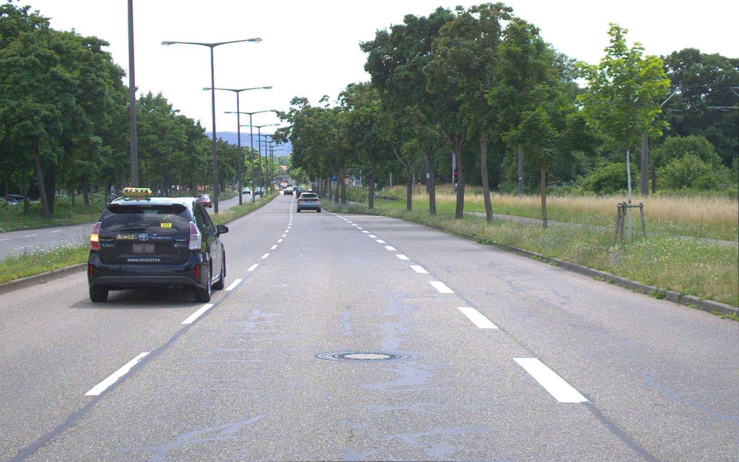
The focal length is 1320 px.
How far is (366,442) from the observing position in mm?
8499

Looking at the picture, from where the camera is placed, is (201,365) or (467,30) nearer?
(201,365)

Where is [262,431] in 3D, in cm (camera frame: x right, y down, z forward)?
(-71, 137, 889)

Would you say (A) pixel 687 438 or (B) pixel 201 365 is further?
(B) pixel 201 365

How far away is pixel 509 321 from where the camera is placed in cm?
1711

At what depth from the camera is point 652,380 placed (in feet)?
38.6

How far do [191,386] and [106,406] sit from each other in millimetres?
1123

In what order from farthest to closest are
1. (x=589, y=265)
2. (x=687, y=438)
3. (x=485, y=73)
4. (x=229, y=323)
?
(x=485, y=73)
(x=589, y=265)
(x=229, y=323)
(x=687, y=438)

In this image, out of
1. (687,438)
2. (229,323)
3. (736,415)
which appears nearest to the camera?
(687,438)

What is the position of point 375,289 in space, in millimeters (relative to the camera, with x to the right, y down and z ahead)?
(149, 1079, 22722)

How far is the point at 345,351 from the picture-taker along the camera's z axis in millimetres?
13556

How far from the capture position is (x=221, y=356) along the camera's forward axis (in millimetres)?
12983

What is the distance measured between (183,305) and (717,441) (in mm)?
11147

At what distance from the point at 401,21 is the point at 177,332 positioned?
5338 cm

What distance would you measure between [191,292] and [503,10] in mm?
36504

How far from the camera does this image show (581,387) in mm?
11152

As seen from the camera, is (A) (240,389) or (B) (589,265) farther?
(B) (589,265)

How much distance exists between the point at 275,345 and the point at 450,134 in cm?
6167

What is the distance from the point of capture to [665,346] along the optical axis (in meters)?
14.5

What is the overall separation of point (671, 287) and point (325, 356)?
10.2 meters

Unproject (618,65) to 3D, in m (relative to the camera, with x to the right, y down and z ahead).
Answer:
(6.04, -3.83, 31.65)

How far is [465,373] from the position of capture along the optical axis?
39.3 feet

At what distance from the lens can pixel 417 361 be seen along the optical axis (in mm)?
12769
